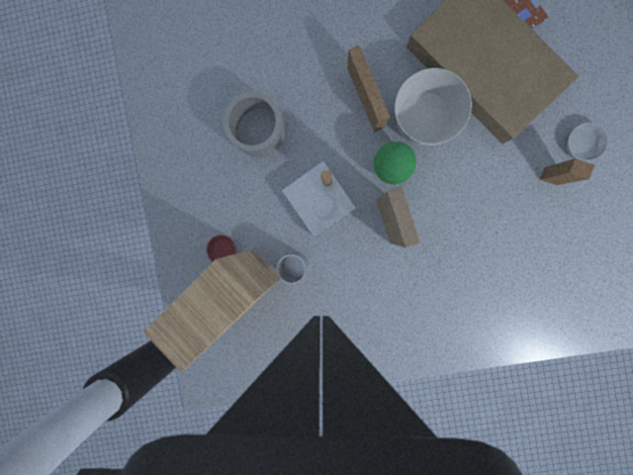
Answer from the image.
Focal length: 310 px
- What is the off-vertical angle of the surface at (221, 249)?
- approximately 90 degrees
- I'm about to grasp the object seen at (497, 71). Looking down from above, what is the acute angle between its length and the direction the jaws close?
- approximately 46 degrees
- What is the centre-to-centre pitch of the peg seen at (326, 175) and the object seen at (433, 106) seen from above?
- approximately 19.2 cm
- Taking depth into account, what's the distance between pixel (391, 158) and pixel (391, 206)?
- approximately 9.1 cm
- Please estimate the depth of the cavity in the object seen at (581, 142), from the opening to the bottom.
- approximately 1.2 cm
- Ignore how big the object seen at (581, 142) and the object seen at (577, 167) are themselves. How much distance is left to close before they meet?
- approximately 2.3 cm
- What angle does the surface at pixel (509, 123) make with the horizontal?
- approximately 0 degrees
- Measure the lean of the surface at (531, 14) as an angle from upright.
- approximately 90 degrees
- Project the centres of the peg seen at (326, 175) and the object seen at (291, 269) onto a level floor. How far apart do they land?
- approximately 15.2 cm
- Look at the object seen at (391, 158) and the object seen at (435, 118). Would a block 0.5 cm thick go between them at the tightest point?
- yes
